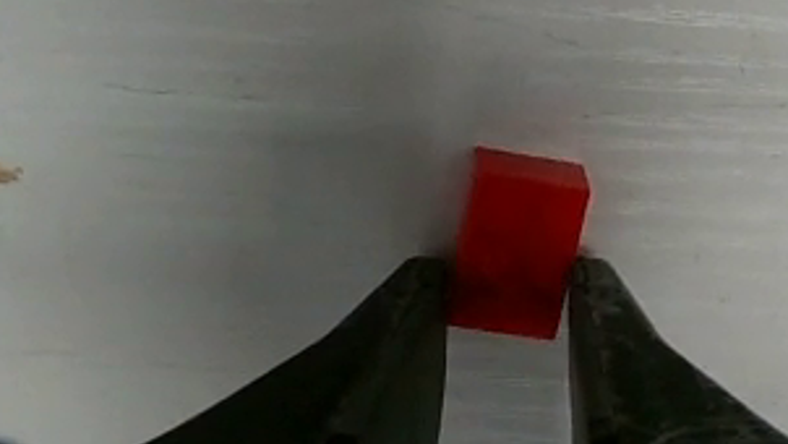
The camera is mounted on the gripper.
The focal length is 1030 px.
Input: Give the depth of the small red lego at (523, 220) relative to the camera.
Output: Somewhere near 0.141 m.
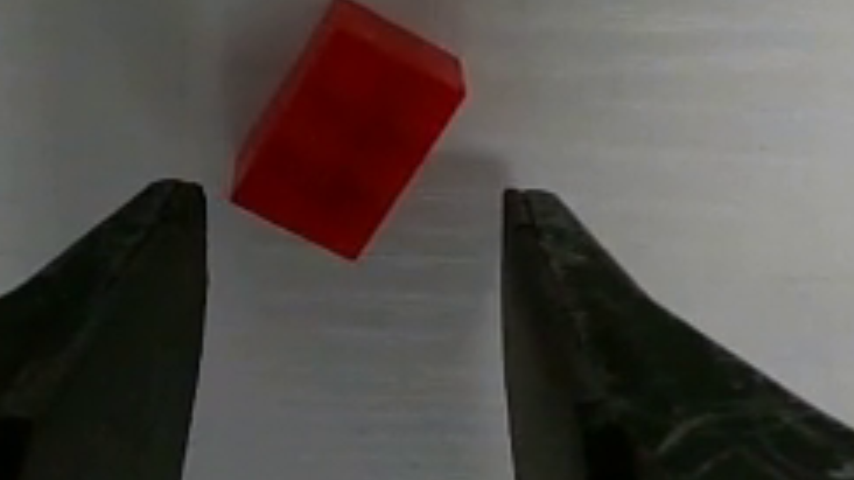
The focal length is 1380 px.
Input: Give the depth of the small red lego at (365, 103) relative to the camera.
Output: Somewhere near 0.147 m.
